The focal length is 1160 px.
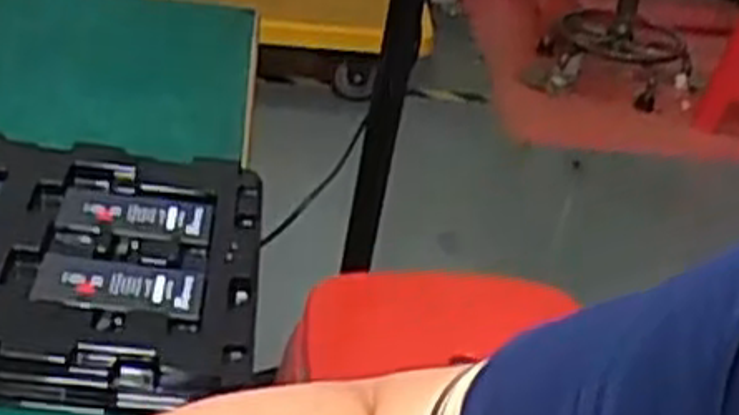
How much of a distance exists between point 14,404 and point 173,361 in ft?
0.26

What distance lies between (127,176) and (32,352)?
0.581 feet

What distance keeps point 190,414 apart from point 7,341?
0.677ft

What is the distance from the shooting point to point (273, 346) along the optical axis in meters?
1.47

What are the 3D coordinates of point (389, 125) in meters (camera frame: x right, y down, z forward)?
(0.022, -0.092, 1.312)

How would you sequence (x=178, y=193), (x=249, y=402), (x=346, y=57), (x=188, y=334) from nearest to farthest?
(x=249, y=402) → (x=188, y=334) → (x=178, y=193) → (x=346, y=57)

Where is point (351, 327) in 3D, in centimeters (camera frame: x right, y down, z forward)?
(-1.8, 11.5, 110.0)

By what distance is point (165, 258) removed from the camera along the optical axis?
2.072 ft

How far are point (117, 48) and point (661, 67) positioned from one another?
6.549ft

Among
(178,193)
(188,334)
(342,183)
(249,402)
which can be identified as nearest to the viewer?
(249,402)

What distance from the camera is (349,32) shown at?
7.756 ft

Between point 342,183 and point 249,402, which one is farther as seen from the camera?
point 342,183

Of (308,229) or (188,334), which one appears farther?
(308,229)

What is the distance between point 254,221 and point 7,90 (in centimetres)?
37.8

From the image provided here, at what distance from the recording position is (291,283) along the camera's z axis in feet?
4.63

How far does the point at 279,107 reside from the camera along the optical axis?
2329 mm

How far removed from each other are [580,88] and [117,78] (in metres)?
1.82

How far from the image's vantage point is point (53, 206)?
663 millimetres

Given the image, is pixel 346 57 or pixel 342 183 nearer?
pixel 342 183

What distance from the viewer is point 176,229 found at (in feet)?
2.17

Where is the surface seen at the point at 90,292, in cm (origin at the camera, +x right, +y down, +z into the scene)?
(-14.4, 4.4, 59.3)

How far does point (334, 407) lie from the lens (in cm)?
40.5

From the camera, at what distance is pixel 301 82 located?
2.44 m
